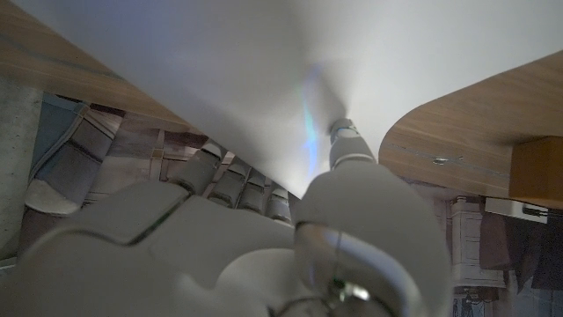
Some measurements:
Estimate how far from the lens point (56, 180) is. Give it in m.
0.429 m
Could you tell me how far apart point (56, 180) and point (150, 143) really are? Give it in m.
0.191 m
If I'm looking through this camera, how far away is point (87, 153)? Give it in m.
0.454 m
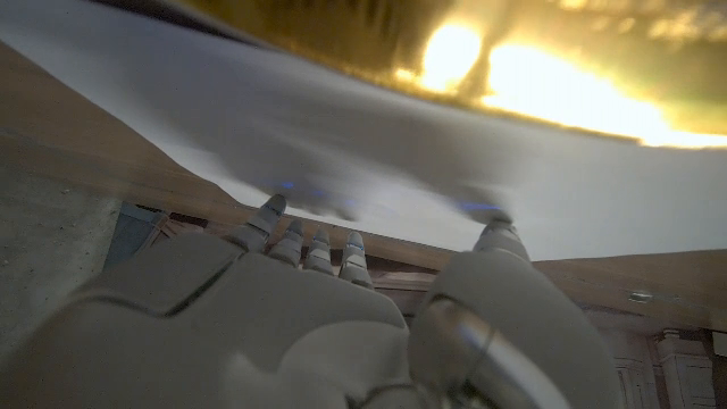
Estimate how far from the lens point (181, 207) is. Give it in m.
0.415 m
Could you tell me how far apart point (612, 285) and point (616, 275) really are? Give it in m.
0.080 m
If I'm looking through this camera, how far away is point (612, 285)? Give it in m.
0.277 m
